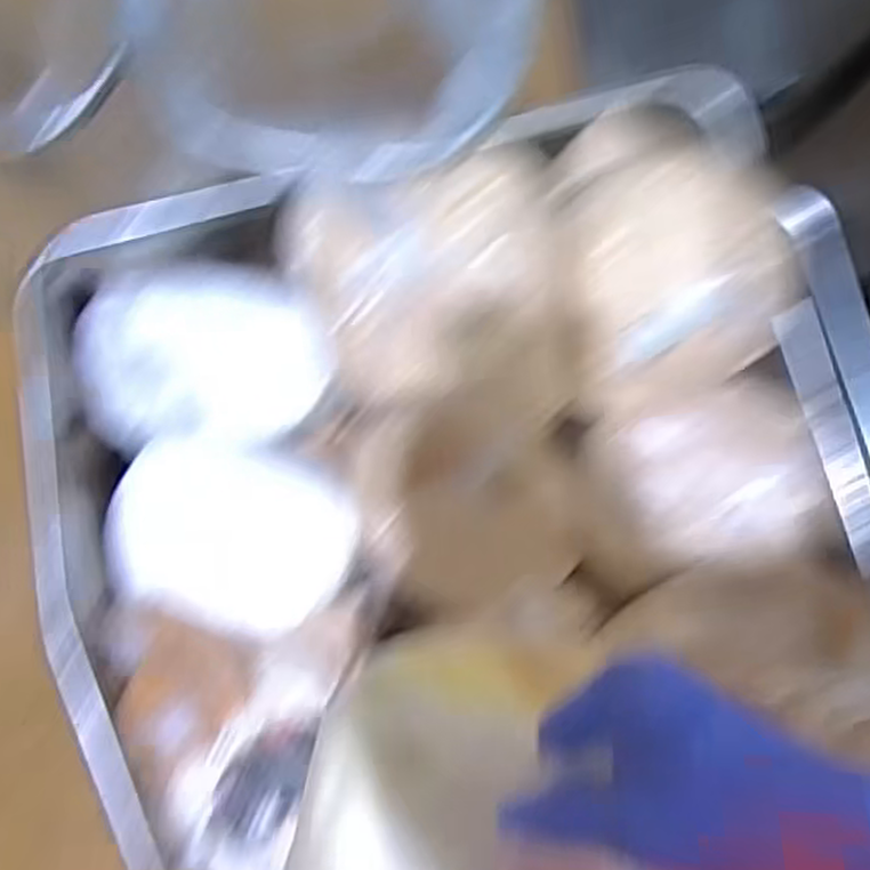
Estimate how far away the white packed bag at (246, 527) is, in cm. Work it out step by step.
Endpoints: (104, 538), (357, 538)
Physical span ≈ 26.1 cm
Span in pixels = 357 - 104 = 253 px
Focal length ≈ 850 px
Depth = focal length · physical span / span in pixels = 850 · 26.1 / 253 = 87.7 cm
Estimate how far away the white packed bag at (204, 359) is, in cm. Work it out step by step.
Endpoints: (73, 358), (334, 359)
Physical span ≈ 27.3 cm
Span in pixels = √((334 - 73)² + (359 - 358)²) = 261 px
Depth = focal length · physical span / span in pixels = 850 · 27.3 / 261 = 88.9 cm
